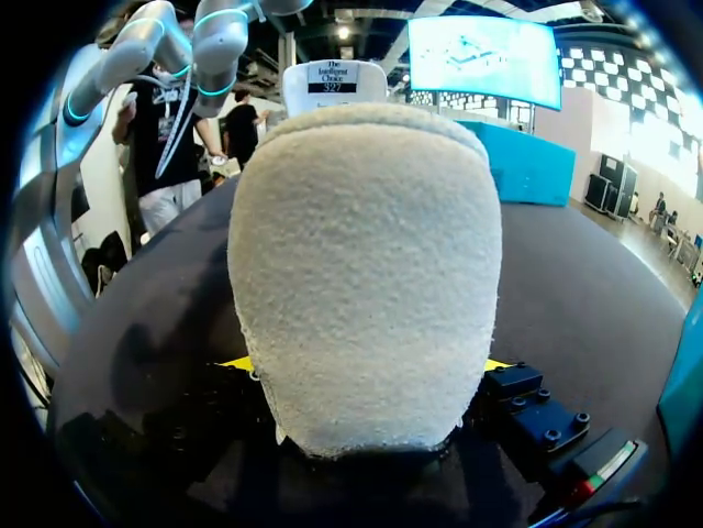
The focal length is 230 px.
Find which of the spot at (483, 134) and the spot at (215, 323) lies farther from the camera. The spot at (483, 134).
Going by depth from the camera, is the spot at (549, 372) the nearer one relative to the spot at (405, 344)? Write 1 for yes and 0 for no. 0
is the spot at (169, 234) nearer to camera compared to the spot at (190, 215)
Write 1 for yes and 0 for no. 1
Report the depth value at the spot at (487, 107). Roughly 3313 mm.
